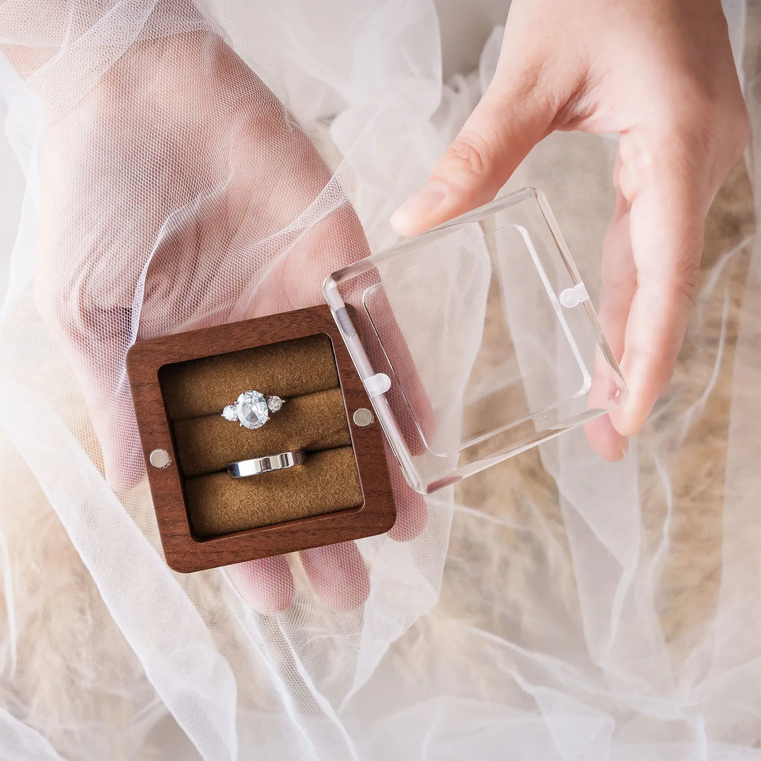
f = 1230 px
**Question:** How long is the plain silver ring at <266, 463> at its longest point? Measure in mm. Use a full sentence.
**Answer:** A ruler laid along the plain silver ring at <266, 463> would read about 18mm.

**Question:** The walnut wood box at <205, 429>: how wide? Measure in mm. Use a full sentence.
**Answer:** The walnut wood box at <205, 429> has a width of 63mm.

**Question:** How wide is the brown velvet insert at <276, 437> where the fingers would close on it? Measure in mm. Use a full sentence.
**Answer:** The real-world width of the brown velvet insert at <276, 437> is close to 42mm.

